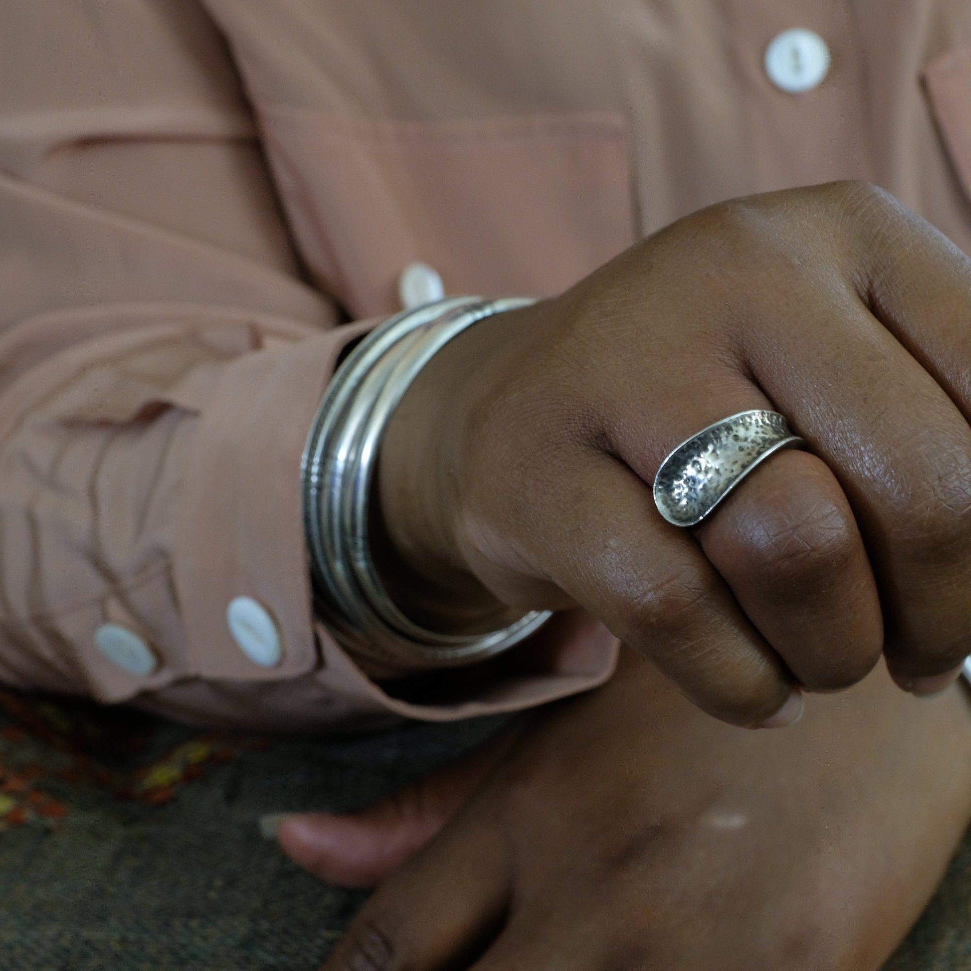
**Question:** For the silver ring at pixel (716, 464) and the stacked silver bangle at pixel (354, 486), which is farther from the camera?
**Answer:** The stacked silver bangle is further away.

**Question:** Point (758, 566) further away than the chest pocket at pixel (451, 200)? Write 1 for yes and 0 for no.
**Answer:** 0

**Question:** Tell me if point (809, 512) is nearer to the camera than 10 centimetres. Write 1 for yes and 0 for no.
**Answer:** 0

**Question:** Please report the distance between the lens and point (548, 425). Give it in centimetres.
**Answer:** Roughly 21.0 centimetres.

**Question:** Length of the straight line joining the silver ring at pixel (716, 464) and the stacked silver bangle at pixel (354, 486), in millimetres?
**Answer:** Just about 104 millimetres.

